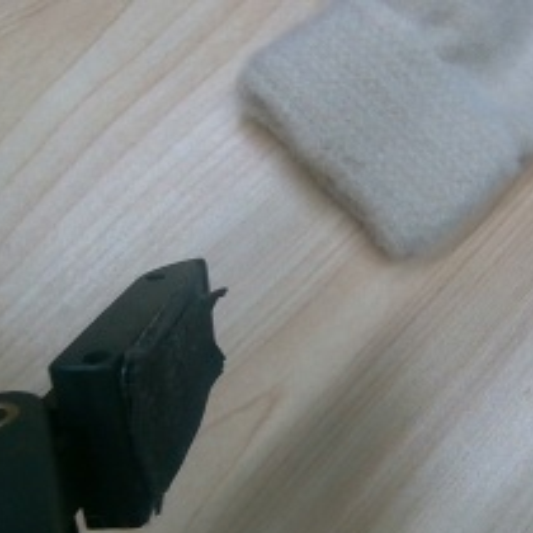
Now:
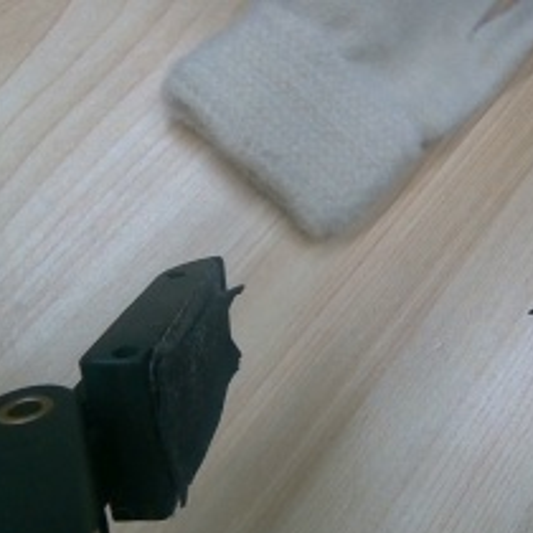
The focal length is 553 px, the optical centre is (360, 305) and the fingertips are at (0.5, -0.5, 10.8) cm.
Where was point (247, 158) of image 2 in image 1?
[325, 163]
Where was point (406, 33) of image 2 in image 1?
[509, 34]
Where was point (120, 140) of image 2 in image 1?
[187, 135]
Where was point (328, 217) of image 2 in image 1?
[412, 234]
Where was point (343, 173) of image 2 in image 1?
[432, 187]
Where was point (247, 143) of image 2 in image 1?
[327, 147]
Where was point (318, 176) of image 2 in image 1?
[404, 188]
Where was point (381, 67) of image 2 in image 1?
[480, 70]
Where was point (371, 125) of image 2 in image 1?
[466, 135]
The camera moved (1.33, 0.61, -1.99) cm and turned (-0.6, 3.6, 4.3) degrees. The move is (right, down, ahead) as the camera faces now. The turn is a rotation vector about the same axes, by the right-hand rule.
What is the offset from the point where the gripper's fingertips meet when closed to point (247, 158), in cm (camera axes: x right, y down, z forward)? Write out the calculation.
Same point in image 1: (325, 163)
Lens distortion: small
Without the rotation = (325, 163) rotated by (0.6, -3.6, -4.3) degrees = (279, 160)
Parallax in x = 279 - 247 = 32 px
Pixels from centre = 279 - 360 = -81 px
Depth = (focal length * move right - pixels from centre * move ahead) / parallax = (553 * 1.33 - (-81) * (-1.99)) / 32 = (735.49 - 161.19) / 32 = 574.3 / 32 = 17.9 cm
Right of the camera = (x - centre x) * depth / focal length = (247 - 360) * 17.9 / 553 = -3.7 cm
Down from the camera = (y - centre y) * depth / focal length = (158 - 305) * 17.9 / 553 = -4.8 cm
Offset = (right, down, depth) - fingertips = (-3.7, -4.8, 17.9) - (0.5, -0.5, 10.8) = (-4.2, -4.3, 7.1) cm
Between the fingers? no
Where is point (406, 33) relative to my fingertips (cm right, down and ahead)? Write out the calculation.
Same point in image 1: (509, 34)
Lens distortion: small
Without the rotation = (509, 34) rotated by (0.6, -3.6, -4.3) degrees = (452, 21)
Parallax in x = 452 - 406 = 46 px
Pixels from centre = 452 - 360 = 92 px
Depth = (focal length * move right - pixels from centre * move ahead) / parallax = (553 * 1.33 - 92 * (-1.99)) / 46 = (735.49 - (-183.08)) / 46 = 918.57 / 46 = 20.0 cm
Right of the camera = (x - centre x) * depth / focal length = (406 - 360) * 20.0 / 553 = 1.7 cm
Down from the camera = (y - centre y) * depth / focal length = (33 - 305) * 20.0 / 553 = -9.8 cm
Offset = (right, down, depth) - fingertips = (1.7, -9.8, 20.0) - (0.5, -0.5, 10.8) = (1.2, -9.3, 9.2) cm
Between the fingers? no
